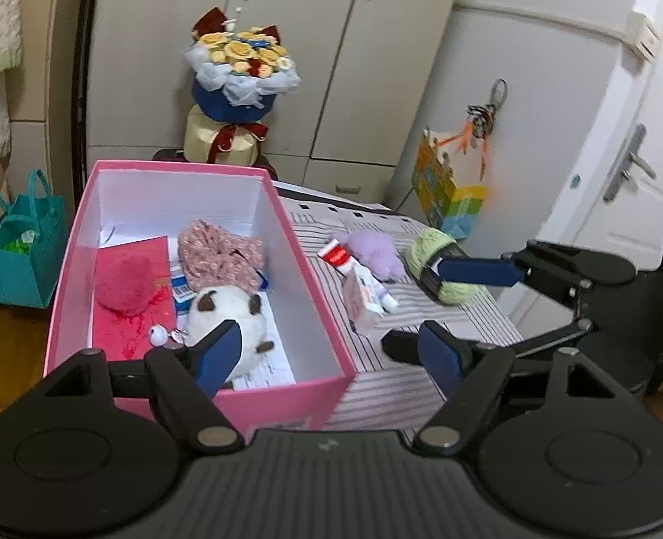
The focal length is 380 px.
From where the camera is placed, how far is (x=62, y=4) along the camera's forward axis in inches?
26.52

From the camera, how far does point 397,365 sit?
0.417m

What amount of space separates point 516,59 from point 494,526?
108.0 centimetres

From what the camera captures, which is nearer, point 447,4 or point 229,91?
point 229,91

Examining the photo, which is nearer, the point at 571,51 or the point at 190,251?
the point at 190,251

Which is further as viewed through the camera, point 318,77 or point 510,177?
point 318,77

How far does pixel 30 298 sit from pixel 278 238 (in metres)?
0.829

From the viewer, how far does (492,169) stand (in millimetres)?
922

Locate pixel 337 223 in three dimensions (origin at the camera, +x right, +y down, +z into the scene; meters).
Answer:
(0.009, -0.074, 0.611)

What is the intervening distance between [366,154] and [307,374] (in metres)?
1.063

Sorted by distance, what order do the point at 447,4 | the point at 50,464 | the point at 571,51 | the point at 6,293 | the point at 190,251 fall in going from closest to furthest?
the point at 50,464
the point at 190,251
the point at 571,51
the point at 6,293
the point at 447,4

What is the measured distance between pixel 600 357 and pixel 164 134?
1.099m

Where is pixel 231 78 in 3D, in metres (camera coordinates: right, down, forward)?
(-0.204, -0.385, 0.682)

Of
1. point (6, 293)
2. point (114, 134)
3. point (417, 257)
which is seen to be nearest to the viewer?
point (417, 257)

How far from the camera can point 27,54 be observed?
69.6 centimetres

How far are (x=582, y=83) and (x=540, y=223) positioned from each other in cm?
34.5

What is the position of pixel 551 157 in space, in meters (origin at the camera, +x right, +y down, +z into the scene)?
(0.511, -0.249, 0.742)

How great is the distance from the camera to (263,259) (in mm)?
434

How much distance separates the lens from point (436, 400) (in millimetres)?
388

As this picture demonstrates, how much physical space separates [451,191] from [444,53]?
58.5 cm

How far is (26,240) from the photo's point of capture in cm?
76.6

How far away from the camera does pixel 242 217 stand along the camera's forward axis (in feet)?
1.520

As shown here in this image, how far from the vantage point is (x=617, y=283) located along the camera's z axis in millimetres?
171
